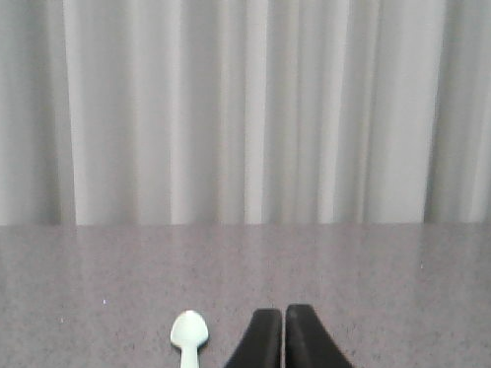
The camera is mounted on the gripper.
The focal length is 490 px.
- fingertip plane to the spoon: 254 millimeters
